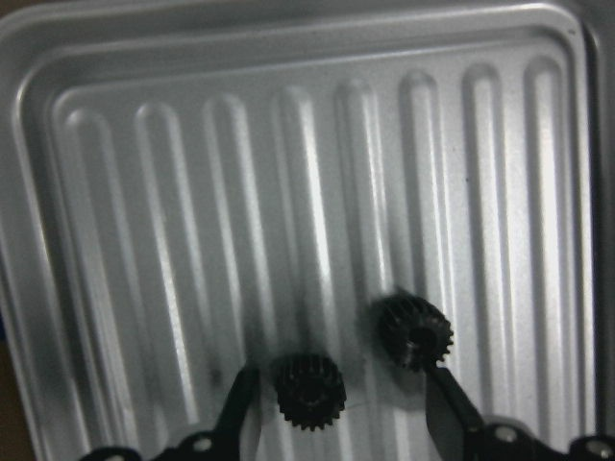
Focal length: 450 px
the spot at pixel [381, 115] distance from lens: 0.139 m
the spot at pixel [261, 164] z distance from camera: 0.138 m
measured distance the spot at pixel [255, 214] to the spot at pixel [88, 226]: 0.051 m
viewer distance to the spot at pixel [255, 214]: 0.140 m
